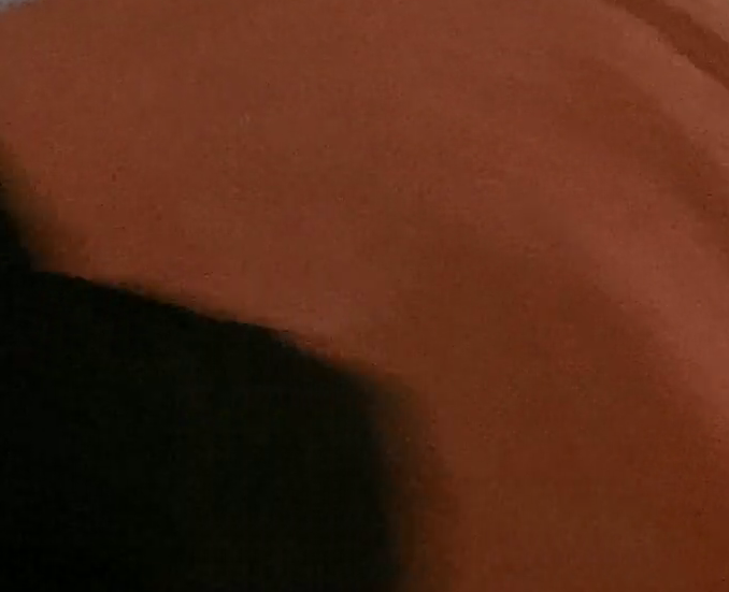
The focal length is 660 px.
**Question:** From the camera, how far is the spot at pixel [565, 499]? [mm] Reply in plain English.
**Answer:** The depth of the spot at pixel [565, 499] is 161 millimeters.

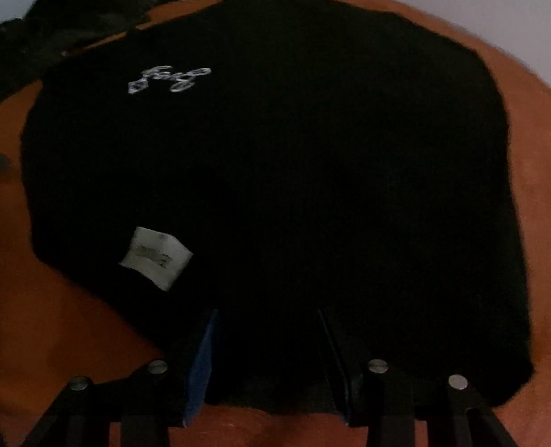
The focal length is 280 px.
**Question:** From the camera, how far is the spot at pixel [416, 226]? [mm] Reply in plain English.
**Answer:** The depth of the spot at pixel [416, 226] is 173 millimeters.

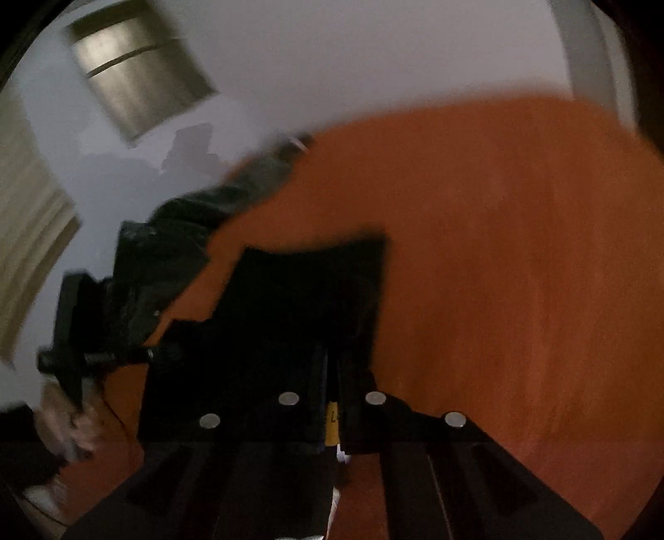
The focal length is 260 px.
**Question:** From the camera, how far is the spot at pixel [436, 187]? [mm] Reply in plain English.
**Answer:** The depth of the spot at pixel [436, 187] is 351 millimeters.

